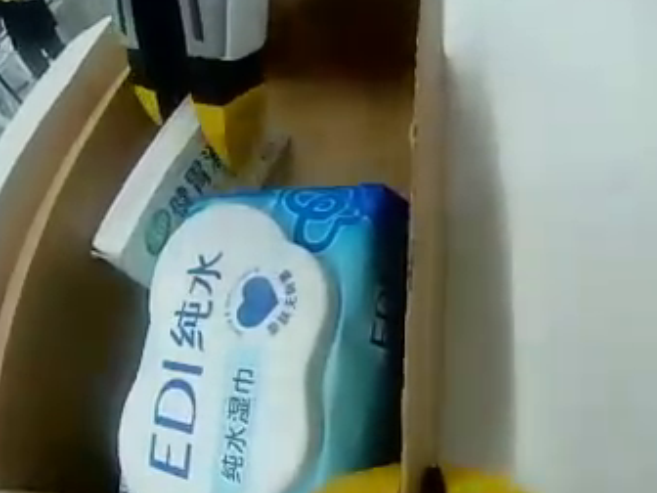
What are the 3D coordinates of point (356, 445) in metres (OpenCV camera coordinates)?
(0.006, 0.056, 0.108)

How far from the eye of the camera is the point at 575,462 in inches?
4.57

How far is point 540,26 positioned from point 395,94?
125mm

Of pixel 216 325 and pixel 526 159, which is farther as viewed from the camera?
pixel 526 159

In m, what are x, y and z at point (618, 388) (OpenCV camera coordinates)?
(0.109, 0.053, 0.122)

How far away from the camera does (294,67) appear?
0.883 feet

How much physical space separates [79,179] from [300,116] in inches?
5.57

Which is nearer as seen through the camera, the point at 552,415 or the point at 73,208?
the point at 552,415

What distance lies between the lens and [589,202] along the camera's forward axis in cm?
16.4

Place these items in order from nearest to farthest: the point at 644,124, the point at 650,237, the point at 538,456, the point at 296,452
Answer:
the point at 296,452, the point at 538,456, the point at 650,237, the point at 644,124

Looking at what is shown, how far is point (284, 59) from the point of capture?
0.873 ft

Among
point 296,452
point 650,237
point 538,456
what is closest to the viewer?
point 296,452

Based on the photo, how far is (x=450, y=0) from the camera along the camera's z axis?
0.283 meters

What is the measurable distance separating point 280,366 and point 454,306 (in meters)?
0.084

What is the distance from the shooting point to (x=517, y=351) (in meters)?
0.145

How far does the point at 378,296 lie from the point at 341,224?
0.027 meters

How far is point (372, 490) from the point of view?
0.276 feet

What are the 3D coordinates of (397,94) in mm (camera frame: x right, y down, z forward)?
(39, -92, 236)

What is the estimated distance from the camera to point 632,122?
176 millimetres

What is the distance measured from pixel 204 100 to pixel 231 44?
0.104 ft

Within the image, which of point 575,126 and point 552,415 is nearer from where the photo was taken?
point 552,415

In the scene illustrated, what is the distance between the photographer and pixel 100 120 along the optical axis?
173mm

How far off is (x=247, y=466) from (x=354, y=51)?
23.9 cm
